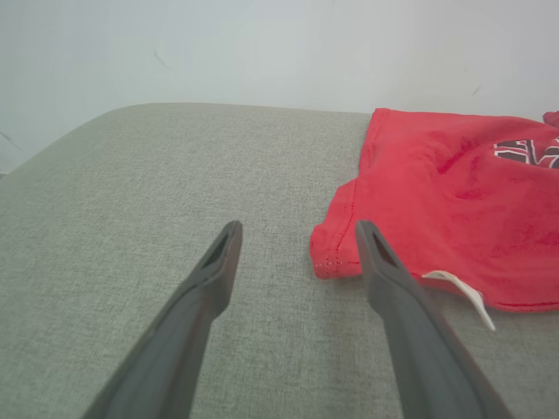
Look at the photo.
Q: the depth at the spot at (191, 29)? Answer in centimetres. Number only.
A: 50.6
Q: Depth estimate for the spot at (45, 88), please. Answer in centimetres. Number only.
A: 59.9
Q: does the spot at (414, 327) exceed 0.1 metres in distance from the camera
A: no
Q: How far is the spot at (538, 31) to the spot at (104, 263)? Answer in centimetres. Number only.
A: 67.8
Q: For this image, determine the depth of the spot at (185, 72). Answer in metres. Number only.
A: 0.547
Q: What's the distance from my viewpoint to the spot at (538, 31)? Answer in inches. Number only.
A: 16.9
